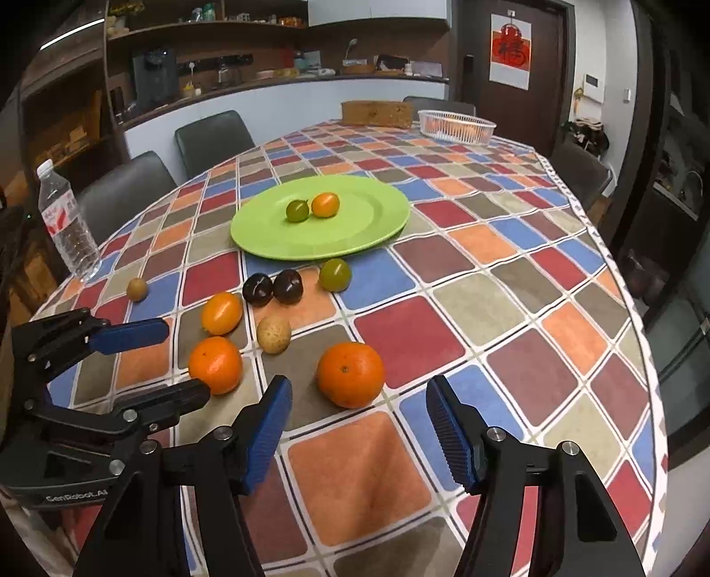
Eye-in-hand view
depth gap the white basket at pixel (456, 125) vs the spot at pixel (171, 240) ... 12.2 in
farther object (the spot at pixel (409, 537) | the green plate at pixel (377, 208)) ... the green plate at pixel (377, 208)
estimated depth of the spot at pixel (148, 253) ... 12.2 in
spatial distance the green plate at pixel (377, 208) to the white basket at pixel (456, 125) ... 22.5 in
estimated depth of the spot at pixel (447, 511) ... 4.6 in
the spot at pixel (518, 140) z-depth ... 66.6 in
